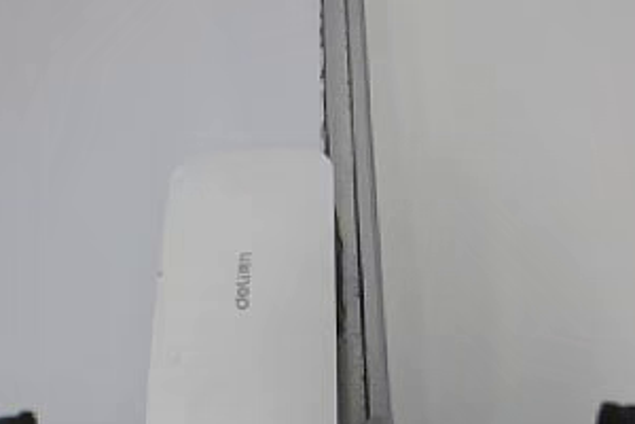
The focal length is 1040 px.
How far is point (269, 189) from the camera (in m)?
0.39
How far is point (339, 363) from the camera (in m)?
0.35
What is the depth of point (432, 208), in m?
0.40
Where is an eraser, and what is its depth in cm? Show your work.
Pixel: (246, 316)
Endpoints: (153, 322), (335, 322)
Span in the image = 335 − 153 = 182 px
Actual span ≈ 6.2 cm
Distance = focal length × actual span ÷ span in the image = 1040 × 6.2 ÷ 182 = 35.4 cm
